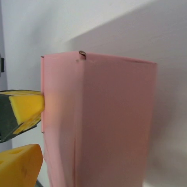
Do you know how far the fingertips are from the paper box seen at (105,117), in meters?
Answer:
0.033 m.
